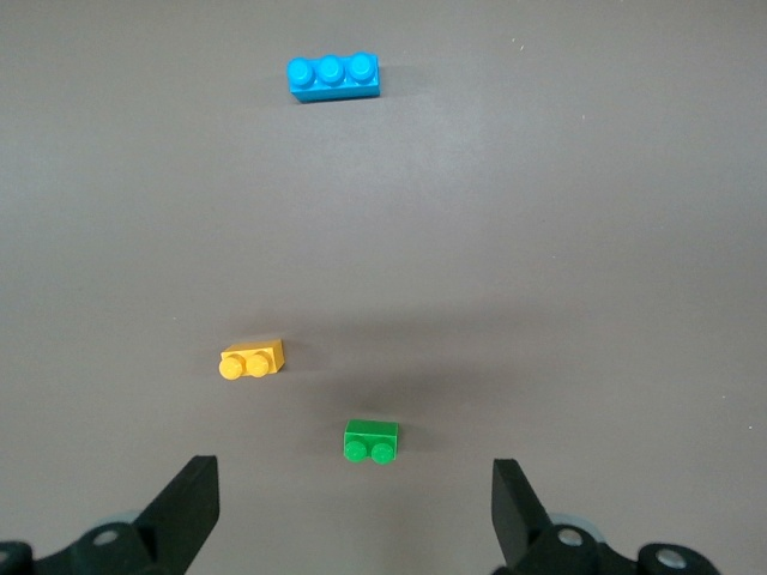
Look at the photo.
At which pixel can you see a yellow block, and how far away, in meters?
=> 253,358, 0.521 m
